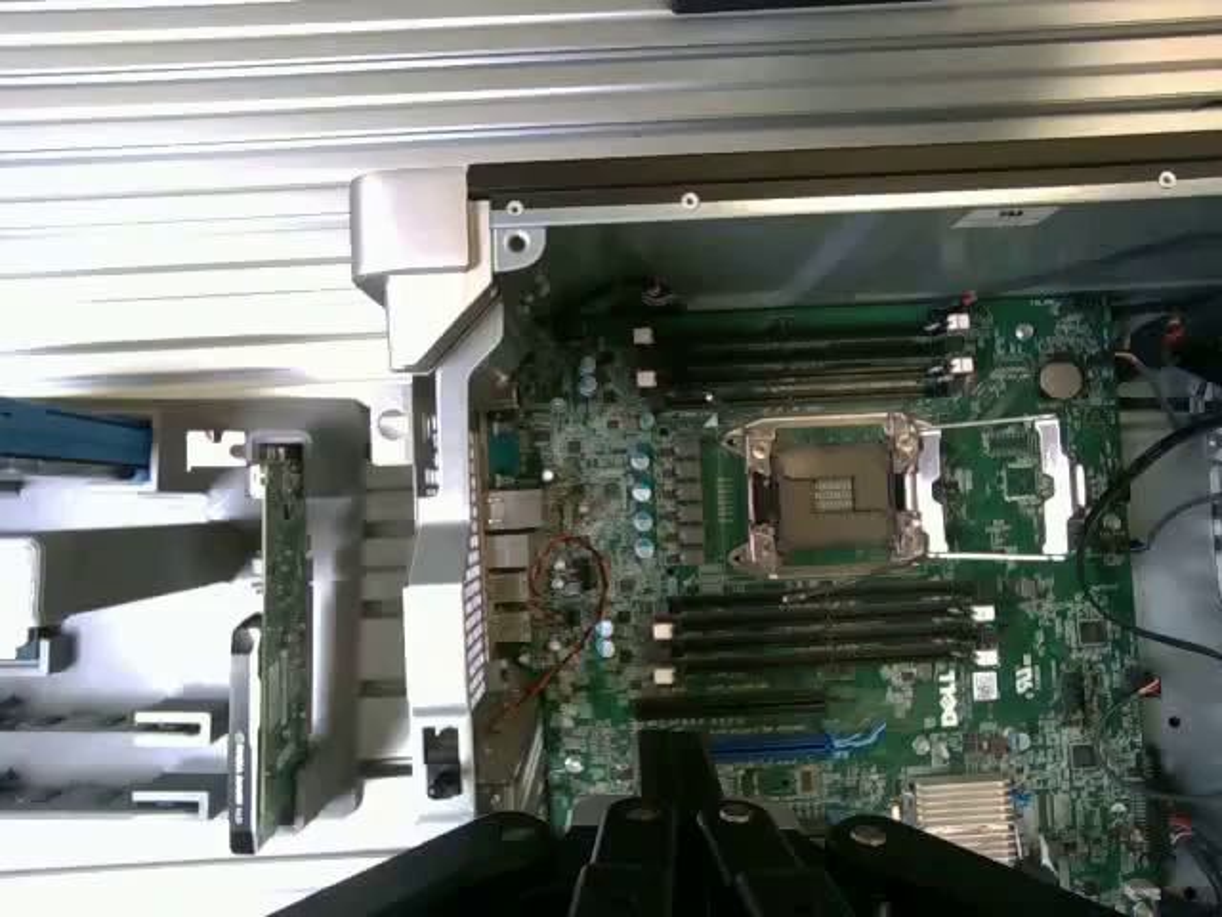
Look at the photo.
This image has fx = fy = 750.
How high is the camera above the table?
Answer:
The camera is at 37.8 centimetres.
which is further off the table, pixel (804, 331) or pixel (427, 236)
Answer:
Pixel (427, 236) is higher.
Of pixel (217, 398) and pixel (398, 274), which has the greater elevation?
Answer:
It's pixel (398, 274).
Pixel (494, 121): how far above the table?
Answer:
It's 0.0 centimetres up.
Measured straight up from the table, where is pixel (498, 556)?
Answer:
Its height is 4.4 centimetres.
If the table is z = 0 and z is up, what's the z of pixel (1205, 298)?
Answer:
It's 1.6 centimetres up.
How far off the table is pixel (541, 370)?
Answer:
It's 1.6 centimetres up.
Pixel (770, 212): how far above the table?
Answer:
It's 16.5 centimetres up.
